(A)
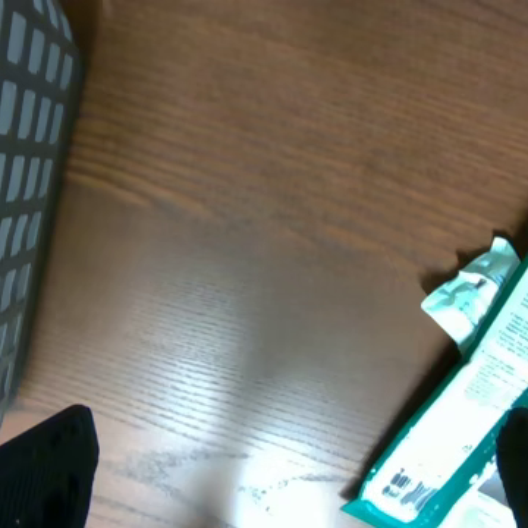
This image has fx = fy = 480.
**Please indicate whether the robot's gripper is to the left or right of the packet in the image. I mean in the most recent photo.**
Left

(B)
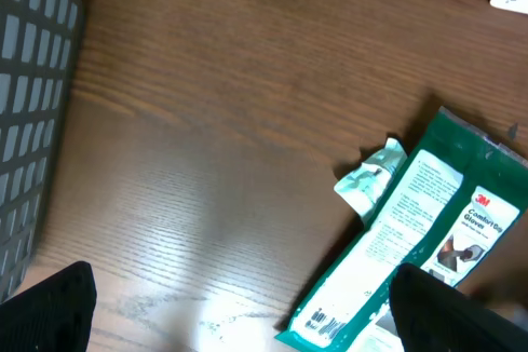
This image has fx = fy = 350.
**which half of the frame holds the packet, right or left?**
Right

